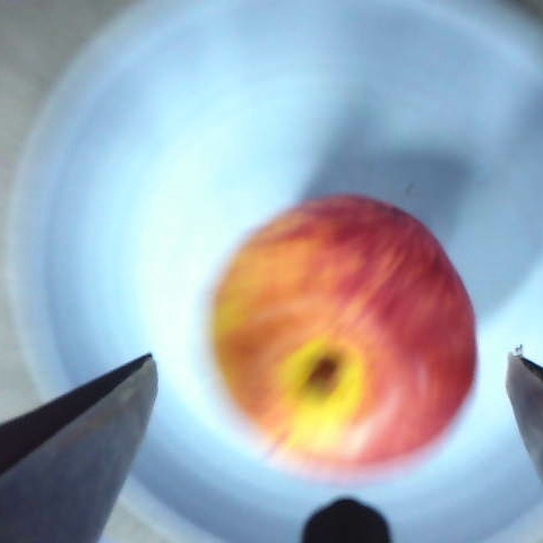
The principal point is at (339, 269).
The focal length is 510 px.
### Tell me where the apple is, measured from the fingertips: x, y, z in cm, camera axes x right, y down, z forward.
0.2, -0.5, -1.7

